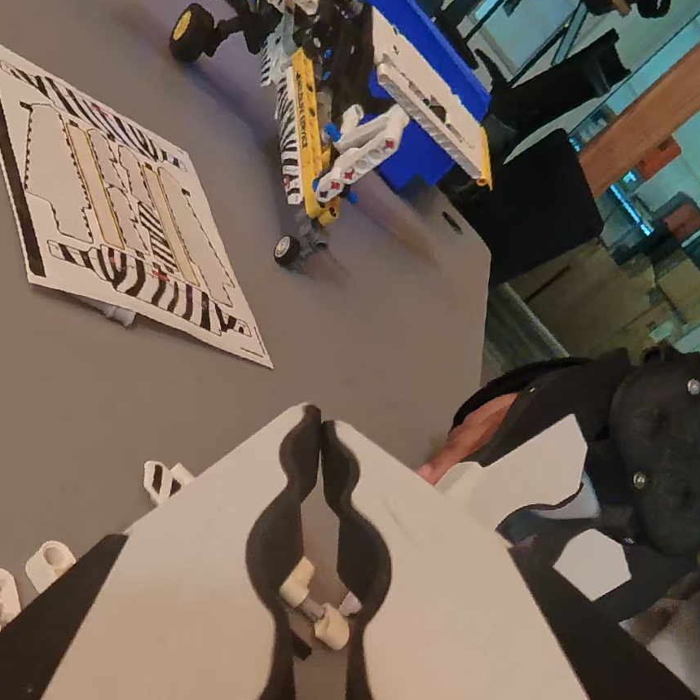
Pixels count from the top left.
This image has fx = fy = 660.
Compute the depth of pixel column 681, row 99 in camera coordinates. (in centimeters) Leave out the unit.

279.4

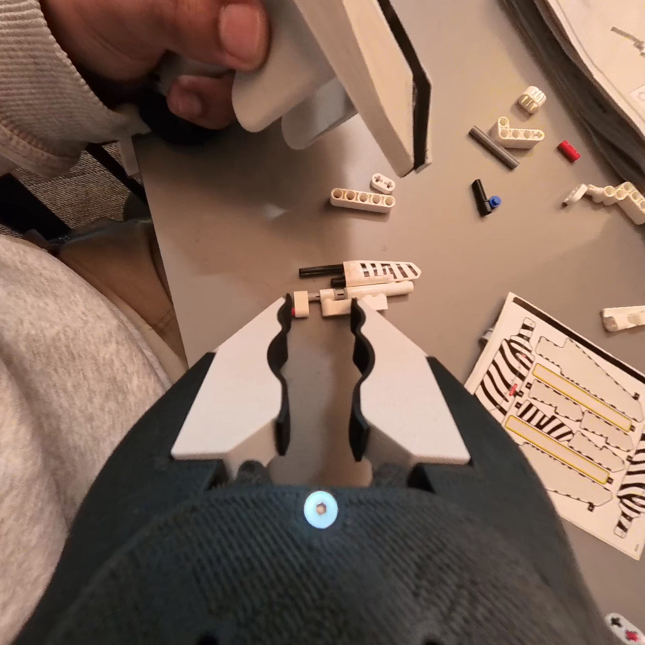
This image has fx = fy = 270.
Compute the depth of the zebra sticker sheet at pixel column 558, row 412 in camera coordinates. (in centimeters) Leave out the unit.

16.7

